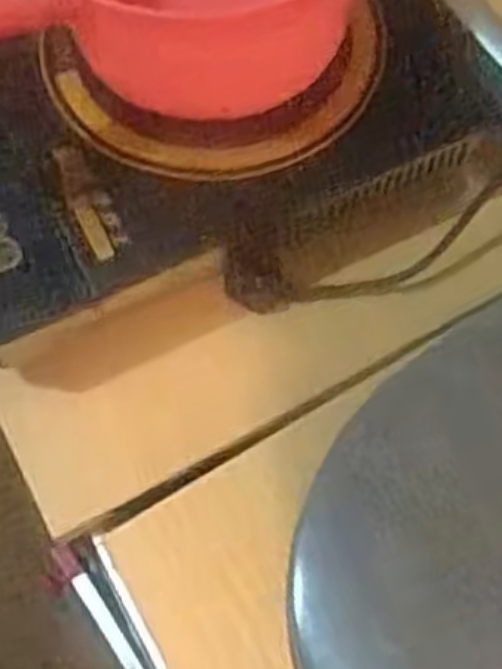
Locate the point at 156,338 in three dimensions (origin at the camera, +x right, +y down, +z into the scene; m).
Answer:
(-0.059, 0.002, 0.615)

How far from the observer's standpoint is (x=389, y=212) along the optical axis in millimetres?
620

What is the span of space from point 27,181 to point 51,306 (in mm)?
86

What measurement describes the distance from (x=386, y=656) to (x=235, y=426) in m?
0.300

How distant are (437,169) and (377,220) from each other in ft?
0.164

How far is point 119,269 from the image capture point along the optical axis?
0.560 meters

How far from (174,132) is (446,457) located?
324 millimetres

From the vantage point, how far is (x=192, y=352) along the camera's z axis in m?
0.616

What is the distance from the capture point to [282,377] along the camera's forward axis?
0.612m

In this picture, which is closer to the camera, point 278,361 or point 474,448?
point 474,448

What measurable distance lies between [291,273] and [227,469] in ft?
0.424

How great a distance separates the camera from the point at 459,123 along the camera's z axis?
59.7cm

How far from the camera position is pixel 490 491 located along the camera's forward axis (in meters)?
0.330

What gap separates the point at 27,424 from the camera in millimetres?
586

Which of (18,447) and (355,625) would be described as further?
(18,447)

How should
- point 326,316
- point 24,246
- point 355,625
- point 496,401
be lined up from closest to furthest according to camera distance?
point 355,625
point 496,401
point 24,246
point 326,316

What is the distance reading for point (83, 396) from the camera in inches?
23.62

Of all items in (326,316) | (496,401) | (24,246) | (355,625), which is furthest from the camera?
(326,316)

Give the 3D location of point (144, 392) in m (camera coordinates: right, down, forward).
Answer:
(-0.065, 0.035, 0.605)

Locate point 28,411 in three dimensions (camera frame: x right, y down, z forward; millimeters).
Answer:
(-132, 45, 588)

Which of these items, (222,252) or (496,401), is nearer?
(496,401)

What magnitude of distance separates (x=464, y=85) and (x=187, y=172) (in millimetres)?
181

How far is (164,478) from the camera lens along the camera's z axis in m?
0.585
